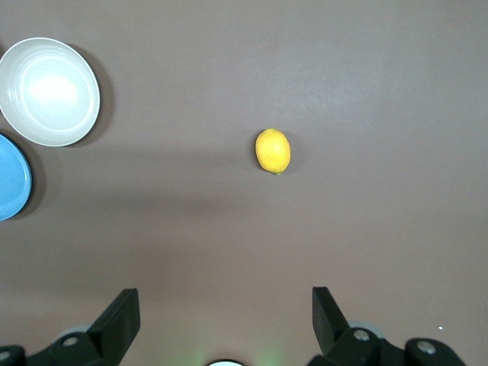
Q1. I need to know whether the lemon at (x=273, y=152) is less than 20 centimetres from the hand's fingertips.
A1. No

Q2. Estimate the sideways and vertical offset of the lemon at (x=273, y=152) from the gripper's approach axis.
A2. Right 6.4 centimetres, then up 7.3 centimetres

